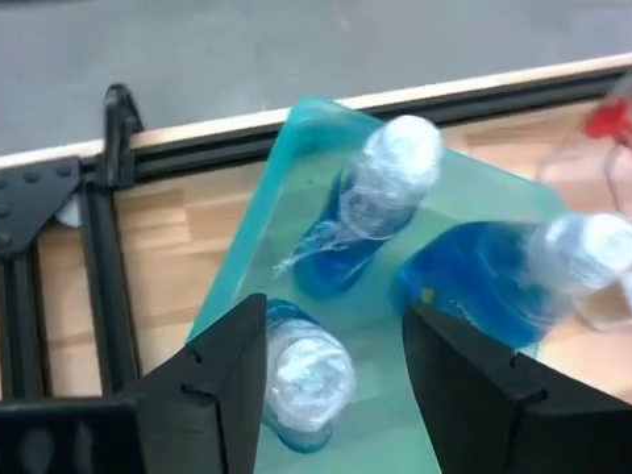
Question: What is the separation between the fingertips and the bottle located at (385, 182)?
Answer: About 7.1 centimetres

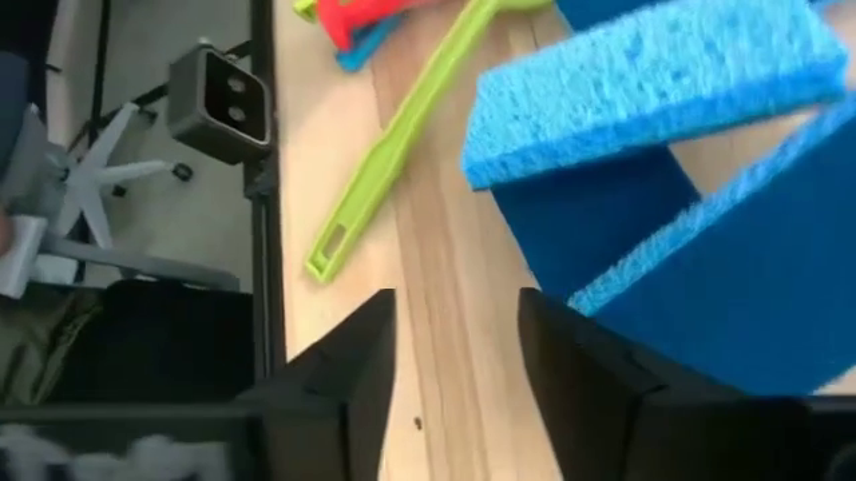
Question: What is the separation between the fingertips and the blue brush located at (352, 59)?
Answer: About 18.2 centimetres

